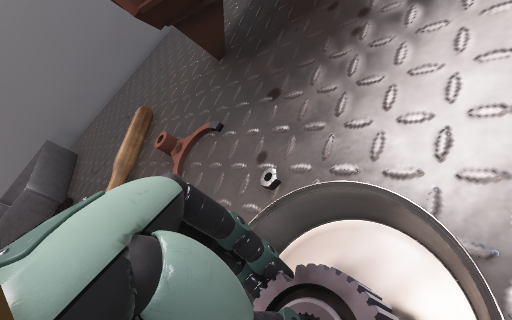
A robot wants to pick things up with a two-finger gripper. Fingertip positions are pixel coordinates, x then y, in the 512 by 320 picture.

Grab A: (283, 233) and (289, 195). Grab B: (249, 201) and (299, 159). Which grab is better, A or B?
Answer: B

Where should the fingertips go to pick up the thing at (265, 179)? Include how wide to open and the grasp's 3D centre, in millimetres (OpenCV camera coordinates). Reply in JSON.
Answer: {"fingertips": [[259, 200], [287, 160]], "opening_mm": 42, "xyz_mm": [15, 17, 264]}

